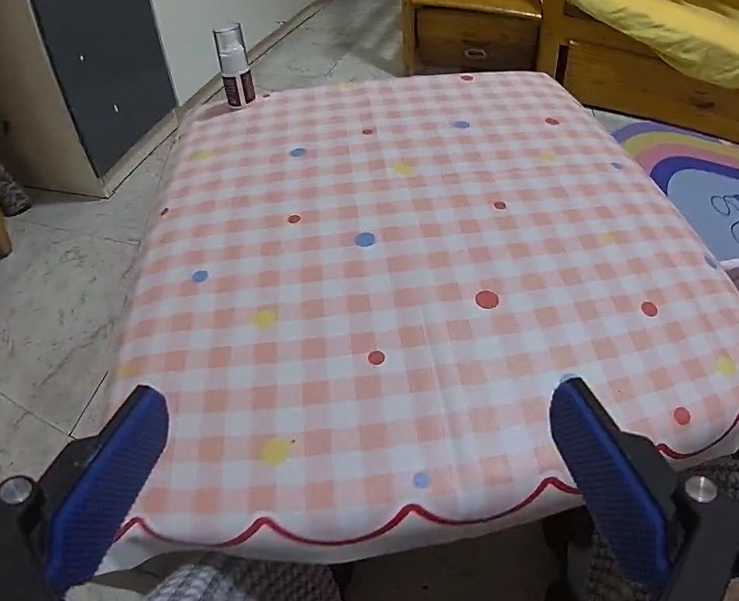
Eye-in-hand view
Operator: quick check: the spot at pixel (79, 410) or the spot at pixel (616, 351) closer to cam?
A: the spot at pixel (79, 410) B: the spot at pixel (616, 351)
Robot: B
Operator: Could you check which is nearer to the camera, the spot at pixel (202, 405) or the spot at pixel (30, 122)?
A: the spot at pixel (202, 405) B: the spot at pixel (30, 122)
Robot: A
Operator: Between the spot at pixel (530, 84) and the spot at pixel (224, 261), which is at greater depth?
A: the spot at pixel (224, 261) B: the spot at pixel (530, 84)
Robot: B
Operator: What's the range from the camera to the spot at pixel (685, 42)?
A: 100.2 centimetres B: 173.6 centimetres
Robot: A
